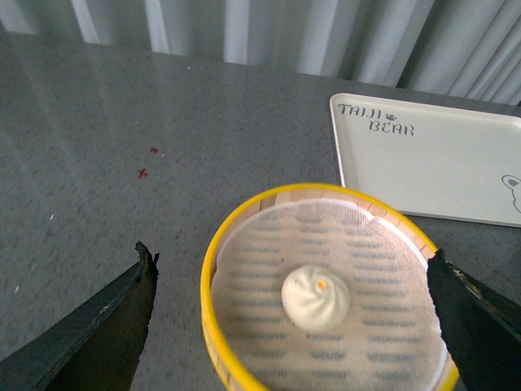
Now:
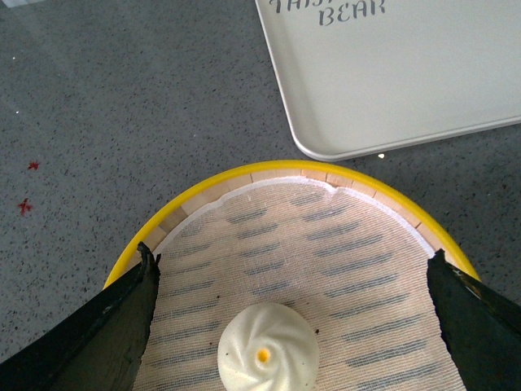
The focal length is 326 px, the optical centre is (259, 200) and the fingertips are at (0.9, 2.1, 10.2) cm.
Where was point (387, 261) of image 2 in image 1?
[397, 270]
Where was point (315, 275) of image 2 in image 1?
[349, 266]
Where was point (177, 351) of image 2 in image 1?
[249, 284]
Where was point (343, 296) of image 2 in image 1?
[366, 283]
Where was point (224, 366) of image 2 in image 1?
[291, 288]
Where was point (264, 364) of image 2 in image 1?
[321, 289]
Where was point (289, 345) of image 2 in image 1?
[337, 286]
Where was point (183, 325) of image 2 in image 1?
[256, 270]
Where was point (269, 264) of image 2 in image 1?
[319, 251]
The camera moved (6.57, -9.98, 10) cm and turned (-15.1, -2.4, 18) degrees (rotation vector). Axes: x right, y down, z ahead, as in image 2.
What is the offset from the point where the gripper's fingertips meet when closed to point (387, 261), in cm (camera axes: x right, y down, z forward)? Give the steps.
Match in image 1: (397, 270)
Lens distortion: small
With the camera's turn undone = (397, 270) rotated by (15.1, 2.4, -18) degrees = (414, 136)
Parallax in y = 136 − 261 = -125 px
Pixels from centre = 136 − 200 = -64 px
Depth = (focal length × move down − pixels from centre × move ahead) ÷ parallax = (326 × (-9.98) − (-64) × 10) ÷ (-125) = (-3253.48 − (-640)) ÷ (-125) = -2613.48 ÷ (-125) = 20.9 cm
Right of the camera = (x − centre x) × depth ÷ focal length = (387 − 259) × 20.9 ÷ 326 = 8.2 cm
Down from the camera = (y − centre y) × depth ÷ focal length = (261 − 200) × 20.9 ÷ 326 = 3.9 cm
From the fingertips = (right, down, depth) − fingertips = (8.2, 3.9, 20.9) − (0.9, 2.1, 10.2) = (7.3, 1.8, 10.7) cm
Would closing now pinch that exact spot? no
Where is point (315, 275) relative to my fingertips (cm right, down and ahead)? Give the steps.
Match in image 1: (349, 266)
Lens distortion: small
With the camera's turn undone = (349, 266) rotated by (15.1, 2.4, -18) degrees = (366, 148)
Parallax in y = 148 − 275 = -127 px
Pixels from centre = 148 − 200 = -52 px
Depth = (focal length × move down − pixels from centre × move ahead) ÷ parallax = (326 × (-9.98) − (-52) × 10) ÷ (-127) = (-3253.48 − (-520)) ÷ (-127) = -2733.48 ÷ (-127) = 21.5 cm
Right of the camera = (x − centre x) × depth ÷ focal length = (315 − 259) × 21.5 ÷ 326 = 3.7 cm
Down from the camera = (y − centre y) × depth ÷ focal length = (275 − 200) × 21.5 ÷ 326 = 4.9 cm
From the fingertips = (right, down, depth) − fingertips = (3.7, 4.9, 21.5) − (0.9, 2.1, 10.2) = (2.8, 2.8, 11.3) cm
Would closing now pinch that exact spot? no
